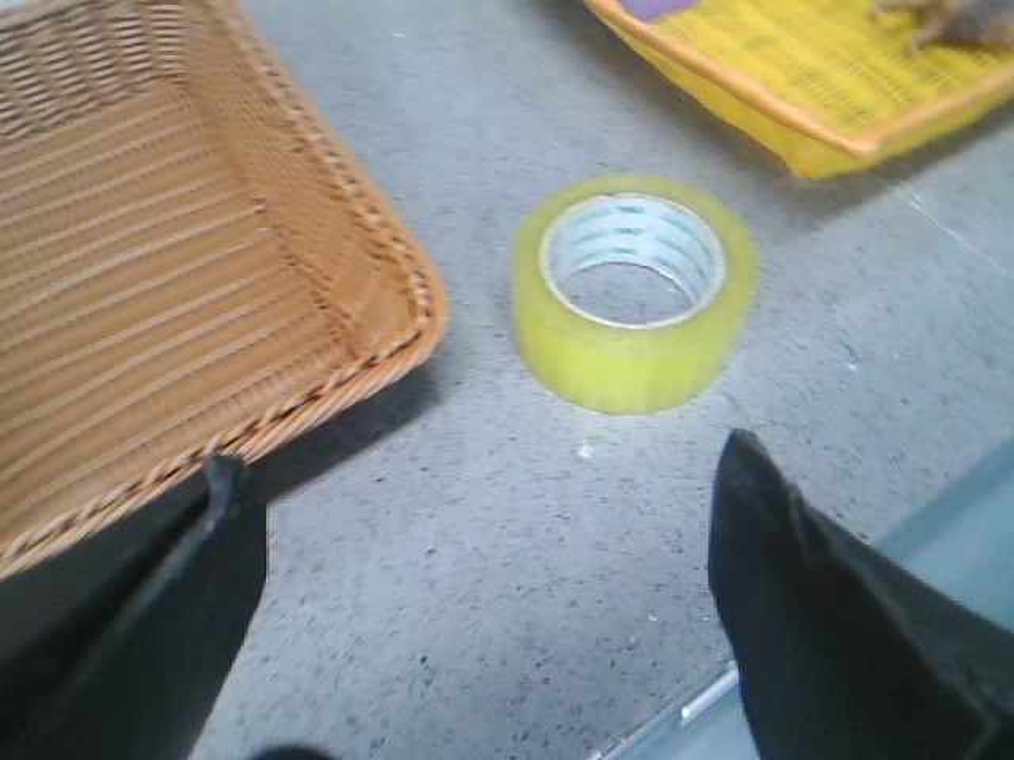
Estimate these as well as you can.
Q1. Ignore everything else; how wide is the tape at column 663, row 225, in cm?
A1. Roughly 10.2 centimeters

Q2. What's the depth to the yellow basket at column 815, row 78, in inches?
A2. Roughly 18.7 inches

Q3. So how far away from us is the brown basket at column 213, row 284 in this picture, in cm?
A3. Roughly 38.8 centimeters

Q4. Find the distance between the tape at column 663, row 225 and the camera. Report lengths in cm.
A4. Roughly 37.7 centimeters

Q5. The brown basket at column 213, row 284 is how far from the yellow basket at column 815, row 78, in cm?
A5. Roughly 36.8 centimeters

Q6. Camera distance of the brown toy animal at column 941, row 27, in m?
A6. Roughly 0.475 meters

